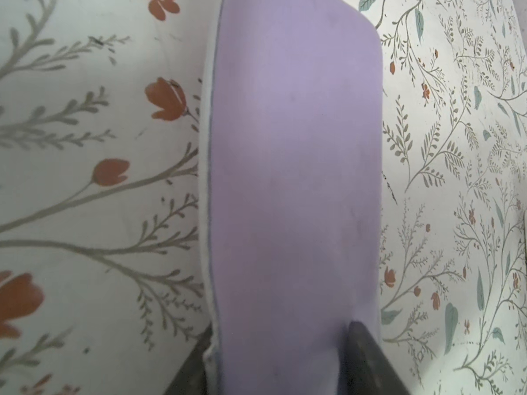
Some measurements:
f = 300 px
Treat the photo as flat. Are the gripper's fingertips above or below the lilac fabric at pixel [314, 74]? below
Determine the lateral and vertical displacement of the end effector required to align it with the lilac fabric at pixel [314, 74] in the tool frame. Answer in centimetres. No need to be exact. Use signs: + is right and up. 1, 7
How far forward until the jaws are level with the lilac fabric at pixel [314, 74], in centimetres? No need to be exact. 6
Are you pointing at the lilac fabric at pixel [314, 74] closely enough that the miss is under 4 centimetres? no
